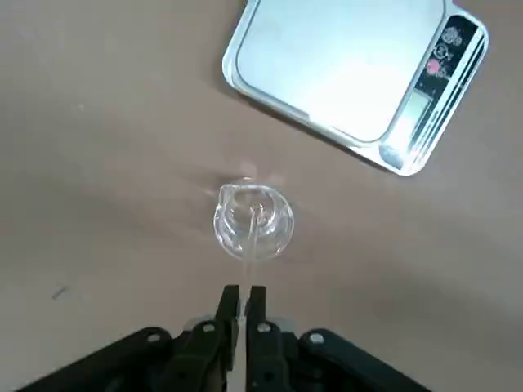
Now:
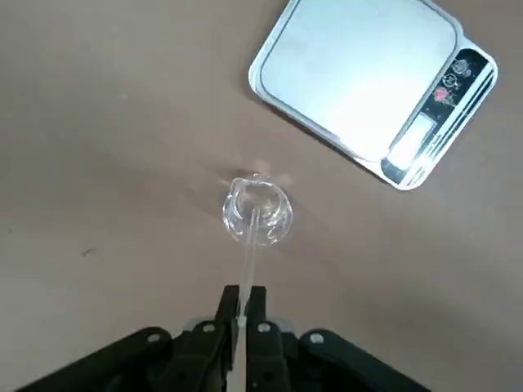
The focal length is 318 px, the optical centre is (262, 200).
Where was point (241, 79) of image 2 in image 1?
[214, 73]
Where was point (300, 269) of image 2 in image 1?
[304, 277]
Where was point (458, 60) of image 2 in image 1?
[447, 28]
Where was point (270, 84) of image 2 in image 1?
[249, 74]
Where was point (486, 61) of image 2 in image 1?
[476, 27]
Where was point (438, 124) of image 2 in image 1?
[434, 100]
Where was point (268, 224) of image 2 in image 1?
[266, 232]
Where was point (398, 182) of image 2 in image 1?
[399, 168]
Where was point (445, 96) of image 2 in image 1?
[438, 69]
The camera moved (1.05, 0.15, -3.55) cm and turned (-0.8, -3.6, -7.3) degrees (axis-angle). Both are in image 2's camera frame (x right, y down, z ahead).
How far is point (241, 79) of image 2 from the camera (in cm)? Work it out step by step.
Match in image 1: (214, 73)
Lens distortion: small
Corrected for the turn = (214, 73) rotated by (0.8, 3.6, 7.3) degrees = (251, 65)
Shift in y = 65 - 79 = -14 px
Pixels from centre = 65 - 200 = -135 px
Depth = (focal length × move down - pixels from centre × move ahead) / shift = (318 × 0.15 - (-135) × (-3.55)) / (-14) = (47.7 - 479.25) / (-14) = -431.55 / (-14) = 30.8 cm
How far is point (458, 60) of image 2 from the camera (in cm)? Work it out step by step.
Match in image 1: (447, 28)
Lens distortion: small
Corrected for the turn = (447, 28) rotated by (0.8, 3.6, 7.3) degrees = (498, 42)
Shift in x = 498 - 458 = 40 px
Pixels from centre = 498 - 262 = 236 px
Depth = (focal length × move right - pixels from centre × move ahead) / shift = (318 × 1.05 - 236 × (-3.55)) / 40 = (333.9 - (-837.8)) / 40 = 1171.7 / 40 = 29.3 cm
